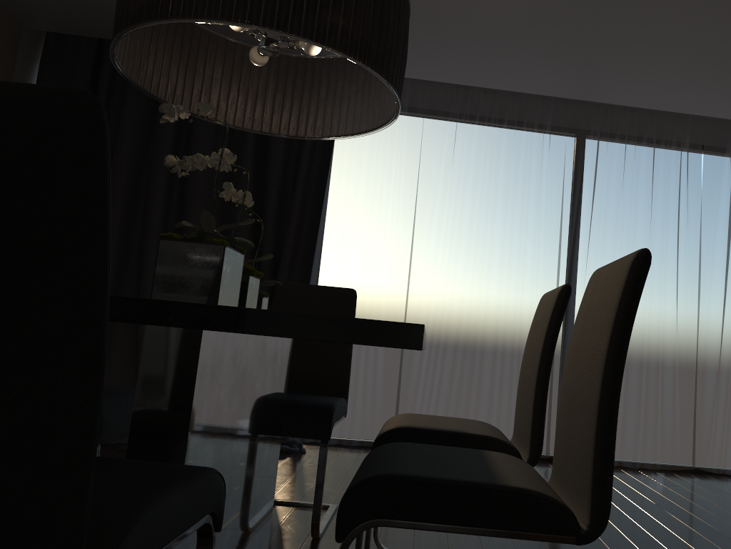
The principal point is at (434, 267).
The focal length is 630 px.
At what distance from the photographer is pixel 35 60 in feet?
13.7

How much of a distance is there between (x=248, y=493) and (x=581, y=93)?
11.1 feet

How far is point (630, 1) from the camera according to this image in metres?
3.09

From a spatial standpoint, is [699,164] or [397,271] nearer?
[397,271]

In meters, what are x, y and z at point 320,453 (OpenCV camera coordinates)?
(-0.41, 0.67, 2.27)

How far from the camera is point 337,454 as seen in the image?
159 inches

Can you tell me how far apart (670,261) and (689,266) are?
0.54 ft

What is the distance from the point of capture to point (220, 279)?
1387 millimetres

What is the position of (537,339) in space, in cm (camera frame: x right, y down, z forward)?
(33, 23, 202)

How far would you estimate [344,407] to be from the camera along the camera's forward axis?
8.49 feet

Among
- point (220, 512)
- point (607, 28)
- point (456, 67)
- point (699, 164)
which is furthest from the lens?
point (699, 164)

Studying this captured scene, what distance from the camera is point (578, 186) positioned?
476 centimetres

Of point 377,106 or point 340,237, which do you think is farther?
point 340,237

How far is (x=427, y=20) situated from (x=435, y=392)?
246 cm

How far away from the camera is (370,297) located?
449 cm

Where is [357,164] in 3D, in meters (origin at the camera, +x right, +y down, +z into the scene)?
(-0.56, -0.75, 4.53)

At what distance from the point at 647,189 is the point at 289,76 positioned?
3641 mm

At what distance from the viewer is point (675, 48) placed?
11.5 feet

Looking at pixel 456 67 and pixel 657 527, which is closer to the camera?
pixel 657 527

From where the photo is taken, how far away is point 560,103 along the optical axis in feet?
15.7

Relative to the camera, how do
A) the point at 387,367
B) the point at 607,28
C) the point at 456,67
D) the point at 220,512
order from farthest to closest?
the point at 387,367 → the point at 456,67 → the point at 607,28 → the point at 220,512

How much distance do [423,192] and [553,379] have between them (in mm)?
1650

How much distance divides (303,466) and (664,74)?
3151 millimetres
